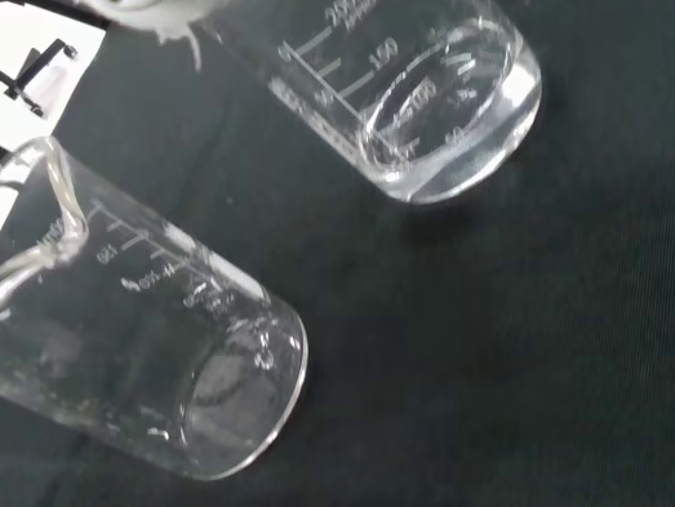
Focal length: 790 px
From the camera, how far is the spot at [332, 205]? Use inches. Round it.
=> I'd say 11 in.
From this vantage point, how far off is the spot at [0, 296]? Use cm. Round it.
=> Estimated at 18 cm.
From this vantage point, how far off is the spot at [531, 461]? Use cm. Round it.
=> The depth is 18 cm.
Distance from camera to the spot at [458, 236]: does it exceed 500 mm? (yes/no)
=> No.
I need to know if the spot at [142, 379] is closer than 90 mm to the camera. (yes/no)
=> No.
